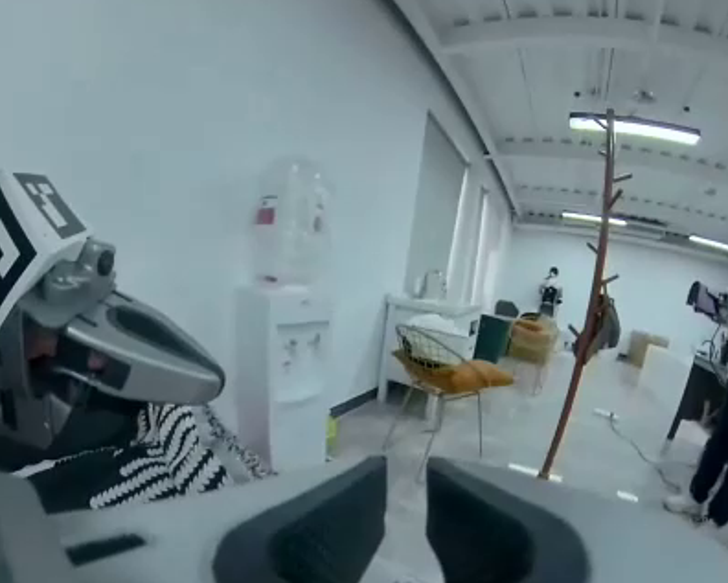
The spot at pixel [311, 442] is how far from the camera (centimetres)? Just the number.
112
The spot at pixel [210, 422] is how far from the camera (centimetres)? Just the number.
59
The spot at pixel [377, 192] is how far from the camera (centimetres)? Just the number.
171
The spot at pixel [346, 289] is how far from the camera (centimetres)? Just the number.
161
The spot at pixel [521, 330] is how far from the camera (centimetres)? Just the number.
337
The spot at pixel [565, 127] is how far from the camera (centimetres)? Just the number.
249
